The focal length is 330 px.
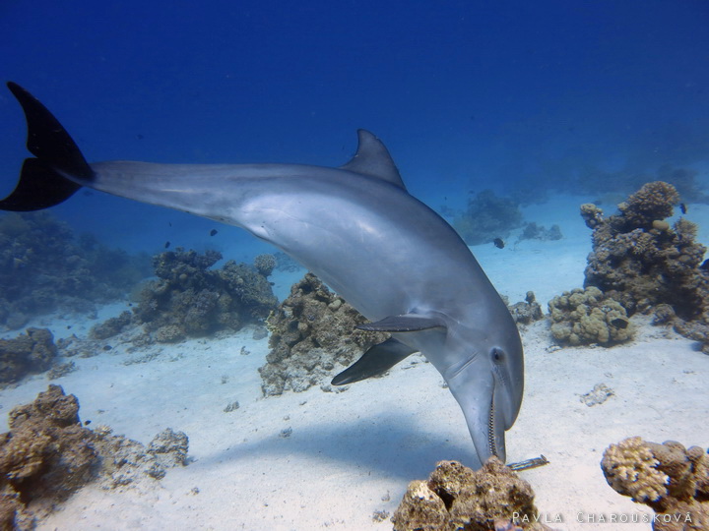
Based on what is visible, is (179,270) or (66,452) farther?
(179,270)

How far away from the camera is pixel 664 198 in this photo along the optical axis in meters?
6.92

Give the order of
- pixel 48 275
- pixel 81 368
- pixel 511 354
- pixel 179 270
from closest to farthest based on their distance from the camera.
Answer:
1. pixel 511 354
2. pixel 81 368
3. pixel 179 270
4. pixel 48 275

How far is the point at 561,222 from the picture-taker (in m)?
21.2

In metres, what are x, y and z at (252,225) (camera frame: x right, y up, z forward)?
(-0.89, 0.35, 2.92)

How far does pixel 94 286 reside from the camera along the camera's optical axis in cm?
2000

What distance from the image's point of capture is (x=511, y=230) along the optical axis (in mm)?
23047

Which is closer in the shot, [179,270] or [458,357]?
[458,357]

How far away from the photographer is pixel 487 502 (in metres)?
1.45

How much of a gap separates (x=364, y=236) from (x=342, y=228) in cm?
20

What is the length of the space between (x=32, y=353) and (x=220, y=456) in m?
9.76

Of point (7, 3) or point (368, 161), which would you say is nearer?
point (368, 161)

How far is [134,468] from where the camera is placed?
13.6 ft

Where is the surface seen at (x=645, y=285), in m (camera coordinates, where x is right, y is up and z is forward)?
(5.66, -0.39, 6.50)

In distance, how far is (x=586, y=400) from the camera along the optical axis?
4379mm

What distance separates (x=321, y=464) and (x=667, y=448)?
346 cm

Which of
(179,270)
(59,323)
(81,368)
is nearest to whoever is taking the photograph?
(81,368)

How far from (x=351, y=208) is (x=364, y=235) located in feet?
0.85

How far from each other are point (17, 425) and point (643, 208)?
10.9 meters

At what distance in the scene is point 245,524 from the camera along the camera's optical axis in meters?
3.26

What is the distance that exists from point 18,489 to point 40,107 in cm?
368

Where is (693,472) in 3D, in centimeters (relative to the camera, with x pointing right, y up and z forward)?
(171, -104, 168)

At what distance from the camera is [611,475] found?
66.0 inches
